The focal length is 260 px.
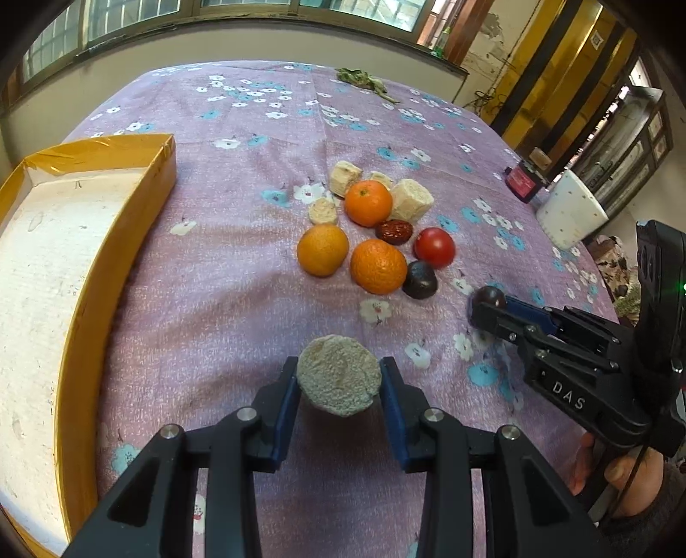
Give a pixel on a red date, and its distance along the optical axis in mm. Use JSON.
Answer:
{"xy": [393, 232], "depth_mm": 184}

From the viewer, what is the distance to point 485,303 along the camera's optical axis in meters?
0.164

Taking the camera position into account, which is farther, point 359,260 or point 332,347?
point 359,260

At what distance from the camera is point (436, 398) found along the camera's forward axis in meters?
0.143

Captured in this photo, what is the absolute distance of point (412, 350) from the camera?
0.508 ft

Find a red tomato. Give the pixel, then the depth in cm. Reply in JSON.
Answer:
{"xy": [434, 248], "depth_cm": 17.7}

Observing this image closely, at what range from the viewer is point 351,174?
18.7 centimetres

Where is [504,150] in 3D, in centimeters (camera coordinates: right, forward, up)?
(37.9, 44.7, 33.2)

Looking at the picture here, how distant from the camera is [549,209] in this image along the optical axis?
0.292 metres

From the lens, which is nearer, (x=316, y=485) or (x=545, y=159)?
(x=316, y=485)

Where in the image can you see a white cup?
[570, 210]

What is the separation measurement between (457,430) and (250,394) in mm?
97

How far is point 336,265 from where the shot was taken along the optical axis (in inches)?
5.98

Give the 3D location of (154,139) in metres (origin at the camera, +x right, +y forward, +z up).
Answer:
(-0.147, 0.144, 0.125)

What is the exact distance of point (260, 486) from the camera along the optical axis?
0.323 ft

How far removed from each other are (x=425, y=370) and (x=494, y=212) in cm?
24.3

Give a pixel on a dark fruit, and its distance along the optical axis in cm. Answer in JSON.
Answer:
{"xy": [420, 280], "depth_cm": 16.5}

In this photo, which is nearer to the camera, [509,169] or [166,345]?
[166,345]

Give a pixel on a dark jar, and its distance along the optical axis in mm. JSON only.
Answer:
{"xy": [523, 180], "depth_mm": 312}

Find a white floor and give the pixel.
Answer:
[82, 274]

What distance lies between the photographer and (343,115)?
303 millimetres

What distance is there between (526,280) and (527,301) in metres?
0.031

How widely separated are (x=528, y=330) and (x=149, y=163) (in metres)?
0.307
